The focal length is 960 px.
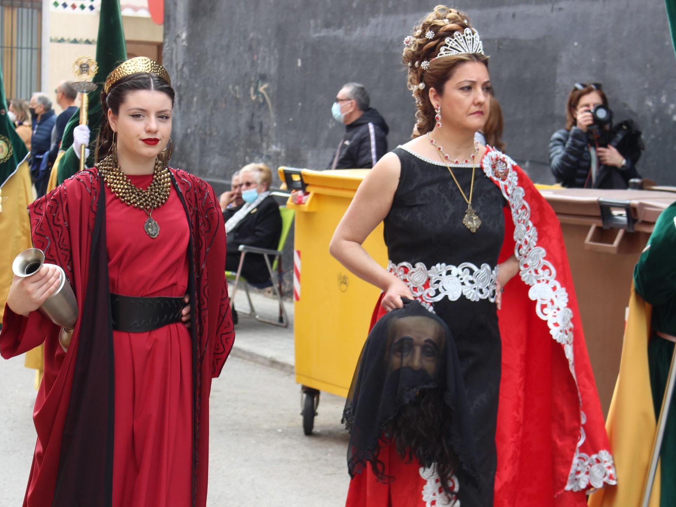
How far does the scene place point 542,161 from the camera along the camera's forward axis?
8.10 meters

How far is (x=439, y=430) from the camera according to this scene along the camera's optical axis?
9.94 ft

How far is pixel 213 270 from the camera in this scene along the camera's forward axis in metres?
3.36

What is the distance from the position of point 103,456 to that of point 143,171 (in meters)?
0.94

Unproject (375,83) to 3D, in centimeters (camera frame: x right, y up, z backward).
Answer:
(39, 177, -1008)

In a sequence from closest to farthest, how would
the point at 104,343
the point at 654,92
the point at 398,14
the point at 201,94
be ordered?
the point at 104,343
the point at 654,92
the point at 398,14
the point at 201,94

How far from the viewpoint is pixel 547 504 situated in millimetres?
3511

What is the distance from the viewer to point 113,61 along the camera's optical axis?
5.03 meters

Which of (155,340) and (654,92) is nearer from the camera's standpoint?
(155,340)

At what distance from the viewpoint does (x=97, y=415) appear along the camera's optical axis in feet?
9.99

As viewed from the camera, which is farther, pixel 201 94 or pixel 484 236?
pixel 201 94

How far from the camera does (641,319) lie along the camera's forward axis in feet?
11.7

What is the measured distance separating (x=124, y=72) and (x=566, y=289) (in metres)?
1.72

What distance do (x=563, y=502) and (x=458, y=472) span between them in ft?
2.05

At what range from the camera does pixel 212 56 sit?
42.5 feet

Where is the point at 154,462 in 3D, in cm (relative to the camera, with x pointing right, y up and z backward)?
(-60, -68, -316)

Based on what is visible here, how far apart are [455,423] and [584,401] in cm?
68

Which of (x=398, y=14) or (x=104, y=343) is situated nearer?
(x=104, y=343)

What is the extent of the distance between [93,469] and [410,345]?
1.07m

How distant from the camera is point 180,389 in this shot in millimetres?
3240

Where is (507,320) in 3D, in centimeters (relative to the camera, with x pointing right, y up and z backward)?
(62, -24, -352)

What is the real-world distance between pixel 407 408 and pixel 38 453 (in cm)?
122

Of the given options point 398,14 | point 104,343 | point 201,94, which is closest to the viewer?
point 104,343
